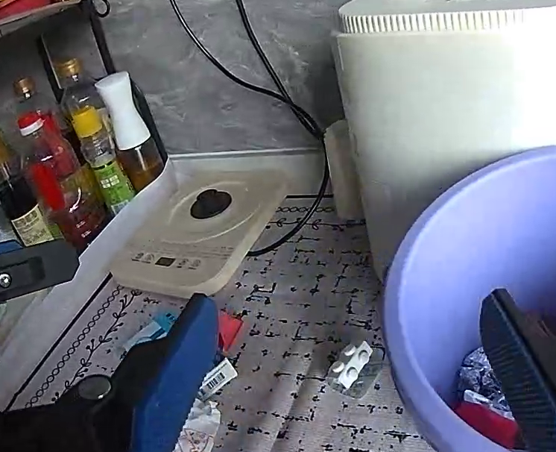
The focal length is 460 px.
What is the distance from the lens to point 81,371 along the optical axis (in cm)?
44.3

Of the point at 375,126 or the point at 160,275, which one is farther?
the point at 160,275

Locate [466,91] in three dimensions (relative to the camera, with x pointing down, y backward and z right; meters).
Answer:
(-0.077, -0.239, 0.107)

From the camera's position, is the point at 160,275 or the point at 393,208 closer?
the point at 393,208

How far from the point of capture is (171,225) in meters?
0.58

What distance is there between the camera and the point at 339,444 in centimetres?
31.1

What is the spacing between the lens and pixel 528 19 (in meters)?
0.20

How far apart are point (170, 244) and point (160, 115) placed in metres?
0.23

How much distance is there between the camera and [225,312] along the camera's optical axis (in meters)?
0.42

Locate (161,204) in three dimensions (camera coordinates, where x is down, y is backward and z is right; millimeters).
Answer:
(-29, -671, -175)

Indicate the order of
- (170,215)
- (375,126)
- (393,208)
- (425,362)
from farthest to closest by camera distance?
(170,215)
(393,208)
(375,126)
(425,362)

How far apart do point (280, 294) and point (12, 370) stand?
12.81 inches

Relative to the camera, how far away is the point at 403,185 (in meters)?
0.31

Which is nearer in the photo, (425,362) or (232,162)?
(425,362)

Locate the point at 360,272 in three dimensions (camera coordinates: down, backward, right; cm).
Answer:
(4.7, -45.4, 8.2)

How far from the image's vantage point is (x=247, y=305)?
464mm

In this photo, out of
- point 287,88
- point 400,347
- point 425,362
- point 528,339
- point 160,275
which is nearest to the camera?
point 528,339

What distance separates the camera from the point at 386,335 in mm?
181

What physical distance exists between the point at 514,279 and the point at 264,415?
0.22 meters

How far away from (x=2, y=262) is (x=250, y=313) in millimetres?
314

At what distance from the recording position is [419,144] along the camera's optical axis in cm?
27.9

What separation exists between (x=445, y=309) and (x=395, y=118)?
0.12 m

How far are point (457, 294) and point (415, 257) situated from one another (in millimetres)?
59
